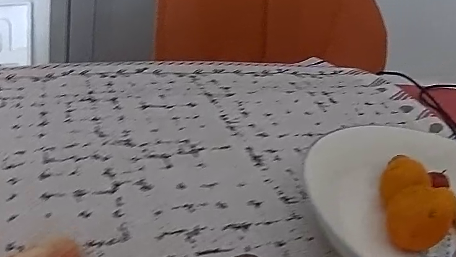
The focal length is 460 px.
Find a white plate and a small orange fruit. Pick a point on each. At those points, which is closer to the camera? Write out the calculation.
White plate: pixel (344, 165), depth ≈ 31.7 cm
Small orange fruit: pixel (420, 215), depth ≈ 25.9 cm
Depths: 25.9 < 31.7
Answer: small orange fruit
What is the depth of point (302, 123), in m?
0.416
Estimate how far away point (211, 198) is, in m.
0.298
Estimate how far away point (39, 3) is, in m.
1.449
